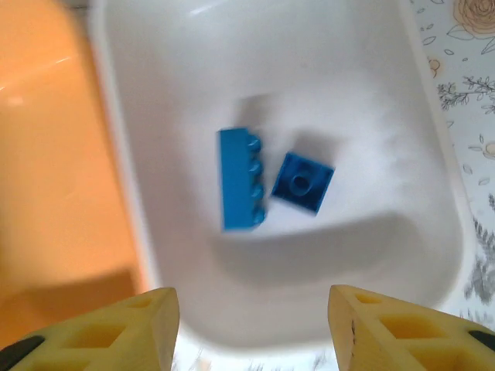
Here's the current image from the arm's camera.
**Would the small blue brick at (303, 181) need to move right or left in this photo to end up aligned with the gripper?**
left

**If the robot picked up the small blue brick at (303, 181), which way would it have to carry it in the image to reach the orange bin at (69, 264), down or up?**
down

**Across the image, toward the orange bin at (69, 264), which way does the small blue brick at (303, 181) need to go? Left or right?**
left

